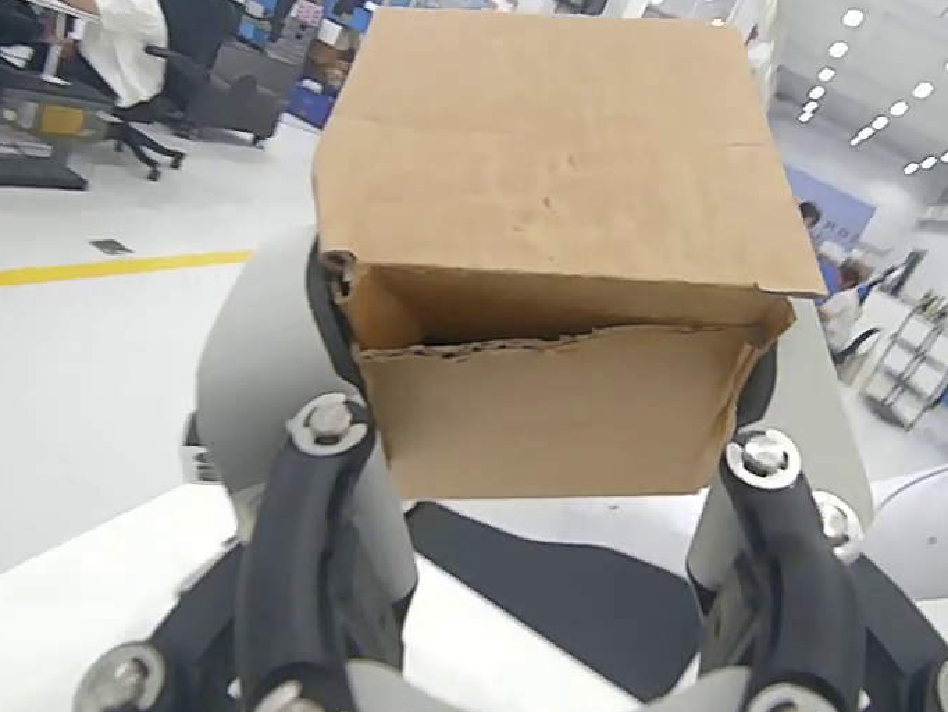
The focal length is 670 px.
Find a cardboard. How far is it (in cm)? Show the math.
Location: (560, 231)
Edge pixels: (324, 256), (809, 244)
Size in the image = √((809 - 324)² + (256 - 244)²) = 485 px
Real size ≈ 7.6 cm
Depth = focal length · real size / size in the image = 670 · 7.6 / 485 = 10.5 cm
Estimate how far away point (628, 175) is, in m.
0.11
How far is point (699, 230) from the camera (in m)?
0.11
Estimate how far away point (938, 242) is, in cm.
764.4
